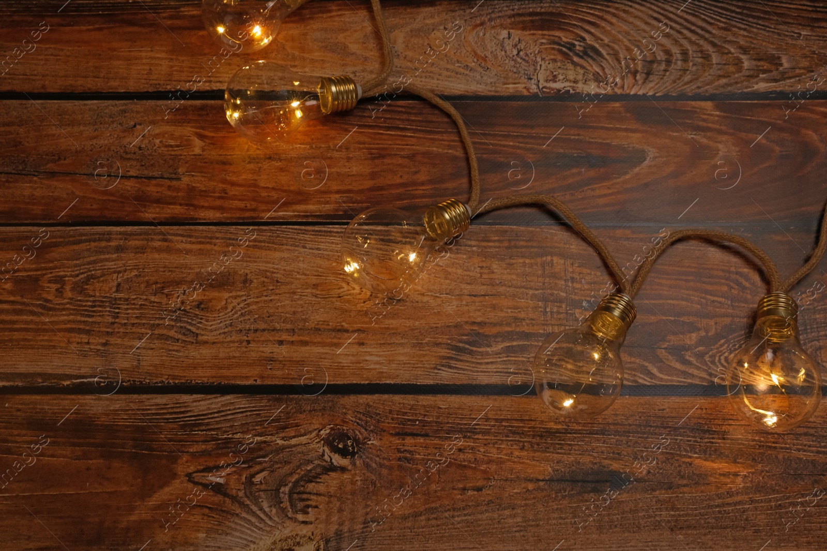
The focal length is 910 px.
**What's the light bulb at (775, 370)'s width? Reply in plain English.**
For the light bulb at (775, 370), the width is 6.1 cm.

**How long does the light bulb at (775, 370) measure from end to end? Reply in plain English.**
The real-world length of the light bulb at (775, 370) comes to approximately 9.2 cm.

